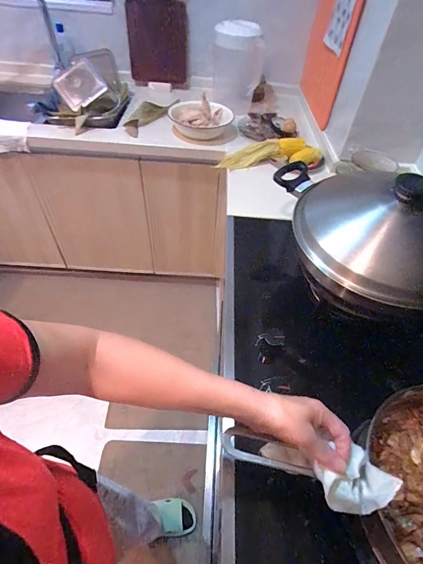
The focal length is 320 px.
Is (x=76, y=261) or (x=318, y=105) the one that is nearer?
(x=318, y=105)

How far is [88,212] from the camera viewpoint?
1493 mm

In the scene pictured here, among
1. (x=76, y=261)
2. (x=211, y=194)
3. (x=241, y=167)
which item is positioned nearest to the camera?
(x=241, y=167)

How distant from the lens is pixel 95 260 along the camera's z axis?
5.628 feet

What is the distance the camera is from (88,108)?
1.25 metres

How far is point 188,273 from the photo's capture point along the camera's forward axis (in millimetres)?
1729

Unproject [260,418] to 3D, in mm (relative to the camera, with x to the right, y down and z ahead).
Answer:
(54, 151, 353)

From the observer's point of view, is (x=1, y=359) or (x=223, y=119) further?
(x=223, y=119)

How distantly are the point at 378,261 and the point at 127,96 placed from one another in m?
1.25

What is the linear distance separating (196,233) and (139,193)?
1.097 feet

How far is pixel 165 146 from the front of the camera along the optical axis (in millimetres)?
1130

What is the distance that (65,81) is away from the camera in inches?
48.67

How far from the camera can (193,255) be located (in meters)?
1.67

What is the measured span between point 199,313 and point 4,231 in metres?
1.07

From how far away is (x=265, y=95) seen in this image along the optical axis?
4.971ft

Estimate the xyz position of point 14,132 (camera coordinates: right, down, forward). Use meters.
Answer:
(-0.770, -0.584, 1.246)

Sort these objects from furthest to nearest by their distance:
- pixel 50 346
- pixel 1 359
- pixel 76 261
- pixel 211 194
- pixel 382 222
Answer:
pixel 76 261
pixel 211 194
pixel 382 222
pixel 50 346
pixel 1 359

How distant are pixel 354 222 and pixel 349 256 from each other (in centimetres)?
6.4

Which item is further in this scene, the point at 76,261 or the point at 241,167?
the point at 76,261

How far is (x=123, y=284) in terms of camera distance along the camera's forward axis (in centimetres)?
180.5

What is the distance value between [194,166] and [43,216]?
794mm

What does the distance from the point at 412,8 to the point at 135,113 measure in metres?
0.92

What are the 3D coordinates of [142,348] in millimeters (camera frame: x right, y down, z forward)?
(-81, 79, 375)
